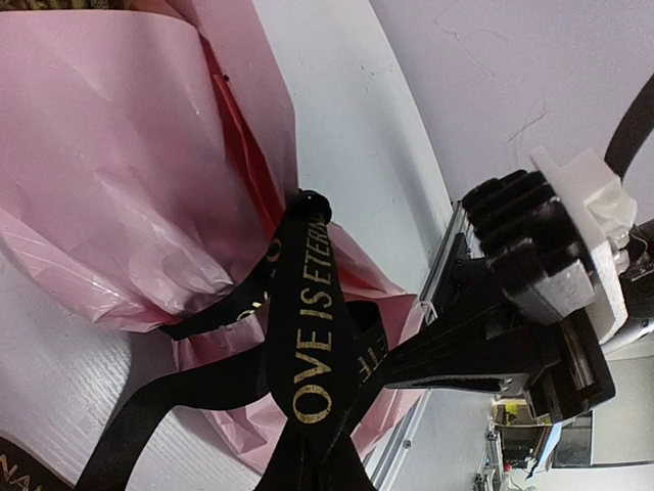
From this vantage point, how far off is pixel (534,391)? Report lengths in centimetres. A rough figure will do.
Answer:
around 14 centimetres
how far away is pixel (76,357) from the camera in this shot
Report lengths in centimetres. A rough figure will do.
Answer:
around 14 centimetres
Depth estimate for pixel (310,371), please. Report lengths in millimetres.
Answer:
around 83 millimetres
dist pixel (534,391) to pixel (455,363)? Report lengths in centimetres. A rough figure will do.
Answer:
around 5 centimetres
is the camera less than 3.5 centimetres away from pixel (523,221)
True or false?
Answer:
false
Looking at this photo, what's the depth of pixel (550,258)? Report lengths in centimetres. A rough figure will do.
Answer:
around 7 centimetres
